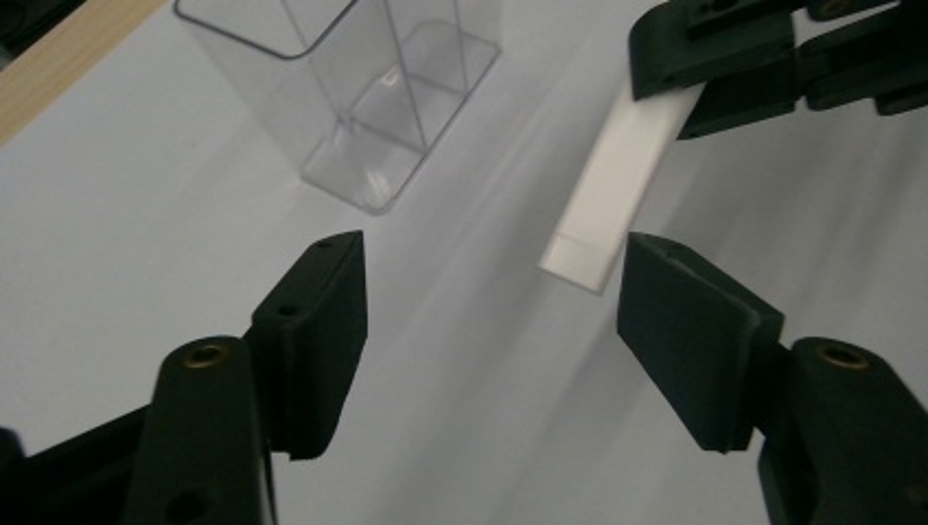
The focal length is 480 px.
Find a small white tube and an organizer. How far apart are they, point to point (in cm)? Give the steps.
Small white tube: pixel (642, 125), depth ≈ 14.3 cm
Organizer: pixel (355, 73), depth ≈ 17.4 cm
Gap across the image ≈ 9.8 cm
Depth gap = 17.4 - 14.3 = 3.1 cm
Distance = √(gap across the image² + depth gap²) = √(9.8² + 3.1²) = 10.3 cm
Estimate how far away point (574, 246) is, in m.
0.146
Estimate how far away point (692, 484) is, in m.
0.182
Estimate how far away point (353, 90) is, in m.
0.178
